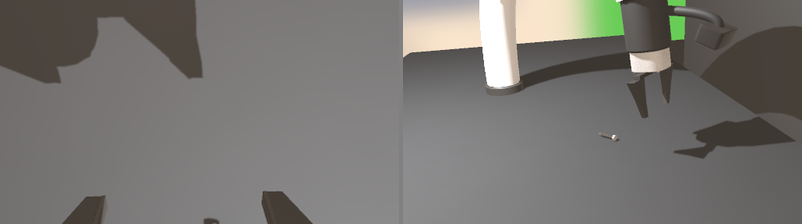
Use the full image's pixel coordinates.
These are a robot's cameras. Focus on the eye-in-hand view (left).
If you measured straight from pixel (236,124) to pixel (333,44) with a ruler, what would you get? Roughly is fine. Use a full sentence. In the real scene, pixel (236,124) and pixel (333,44) are separated by 7 cm, point to point.
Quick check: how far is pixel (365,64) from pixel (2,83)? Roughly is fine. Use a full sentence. Measured in 3D, the distance from pixel (365,64) to pixel (2,83) is 20 cm.
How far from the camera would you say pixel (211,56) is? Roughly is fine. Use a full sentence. From the lens, pixel (211,56) is about 17 cm away.
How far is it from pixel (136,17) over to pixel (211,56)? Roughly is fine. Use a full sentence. The segment joining pixel (136,17) and pixel (211,56) has a length of 4 cm.
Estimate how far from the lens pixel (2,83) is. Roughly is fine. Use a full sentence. From the viewpoint of this photo, pixel (2,83) is 17 cm away.
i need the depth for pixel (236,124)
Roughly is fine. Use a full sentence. The depth of pixel (236,124) is 19 cm.
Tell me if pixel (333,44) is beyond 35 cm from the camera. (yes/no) No
